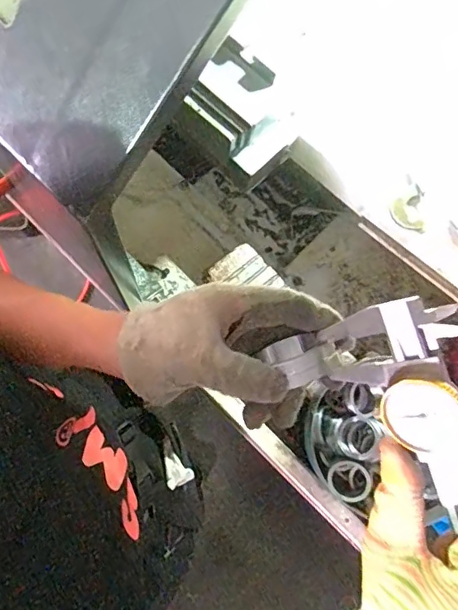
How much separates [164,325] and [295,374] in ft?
0.261

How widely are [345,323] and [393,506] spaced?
0.315 feet

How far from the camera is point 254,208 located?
0.919m

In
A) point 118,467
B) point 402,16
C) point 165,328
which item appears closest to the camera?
point 165,328

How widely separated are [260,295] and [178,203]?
61.6cm

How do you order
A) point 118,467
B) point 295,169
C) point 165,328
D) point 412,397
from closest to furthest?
point 412,397
point 165,328
point 118,467
point 295,169

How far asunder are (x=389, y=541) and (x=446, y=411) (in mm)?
76

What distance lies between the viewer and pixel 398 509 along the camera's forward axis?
0.266 m

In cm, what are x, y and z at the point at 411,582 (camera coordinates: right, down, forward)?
(8.7, 13.4, 25.6)

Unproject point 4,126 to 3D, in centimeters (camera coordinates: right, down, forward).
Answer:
(-16.3, -12.9, 34.8)

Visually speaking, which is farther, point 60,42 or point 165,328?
point 60,42

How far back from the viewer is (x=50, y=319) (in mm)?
342

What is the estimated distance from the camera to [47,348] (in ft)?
1.116

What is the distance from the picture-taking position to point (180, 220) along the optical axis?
0.893 m

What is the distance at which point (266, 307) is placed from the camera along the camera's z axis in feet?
0.989

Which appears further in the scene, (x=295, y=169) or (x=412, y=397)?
(x=295, y=169)

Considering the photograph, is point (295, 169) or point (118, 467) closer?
point (118, 467)

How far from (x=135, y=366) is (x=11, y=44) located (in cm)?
24.0

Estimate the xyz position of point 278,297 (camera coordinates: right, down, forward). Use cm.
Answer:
(2.8, -0.5, 30.0)

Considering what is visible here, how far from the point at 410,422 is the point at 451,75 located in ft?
2.032

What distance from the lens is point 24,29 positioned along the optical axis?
1.085ft

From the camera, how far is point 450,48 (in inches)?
27.77

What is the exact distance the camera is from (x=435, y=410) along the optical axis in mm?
251
